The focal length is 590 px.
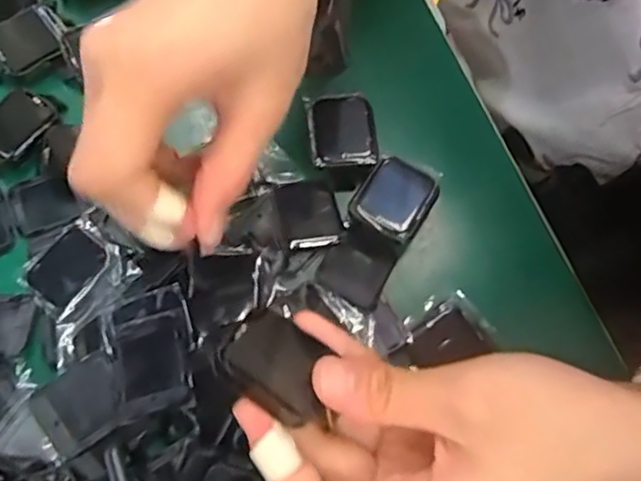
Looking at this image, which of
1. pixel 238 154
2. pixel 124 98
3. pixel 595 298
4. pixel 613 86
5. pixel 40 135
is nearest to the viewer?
pixel 124 98

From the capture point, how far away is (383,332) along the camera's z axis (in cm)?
28.6

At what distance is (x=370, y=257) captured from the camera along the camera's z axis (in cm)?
31.2

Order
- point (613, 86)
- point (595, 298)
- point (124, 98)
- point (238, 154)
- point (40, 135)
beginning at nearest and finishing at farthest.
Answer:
point (124, 98) < point (238, 154) < point (613, 86) < point (595, 298) < point (40, 135)

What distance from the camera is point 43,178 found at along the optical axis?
1.027 ft

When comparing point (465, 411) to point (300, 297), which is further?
point (300, 297)

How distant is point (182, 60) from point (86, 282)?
0.15 metres

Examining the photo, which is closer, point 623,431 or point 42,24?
point 623,431

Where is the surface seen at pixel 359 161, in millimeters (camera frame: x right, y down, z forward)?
(21, -42, 311)

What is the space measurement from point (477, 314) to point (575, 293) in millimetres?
65

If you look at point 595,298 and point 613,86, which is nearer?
point 613,86

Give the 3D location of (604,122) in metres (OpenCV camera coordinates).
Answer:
(0.123, -0.051, 0.256)

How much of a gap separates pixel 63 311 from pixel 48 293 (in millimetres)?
13

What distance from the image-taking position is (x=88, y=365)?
26.2cm

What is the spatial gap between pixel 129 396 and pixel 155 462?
0.03m

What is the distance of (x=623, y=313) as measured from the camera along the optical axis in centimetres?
26.4

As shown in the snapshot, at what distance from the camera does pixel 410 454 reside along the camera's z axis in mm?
207

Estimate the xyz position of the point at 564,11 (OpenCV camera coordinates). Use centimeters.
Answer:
(10.9, -10.2, 26.2)

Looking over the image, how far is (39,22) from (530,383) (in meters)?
0.32

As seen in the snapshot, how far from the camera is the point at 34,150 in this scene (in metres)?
0.31

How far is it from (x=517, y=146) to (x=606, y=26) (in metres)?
0.12

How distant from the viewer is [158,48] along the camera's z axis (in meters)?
0.18

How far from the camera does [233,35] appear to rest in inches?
7.37
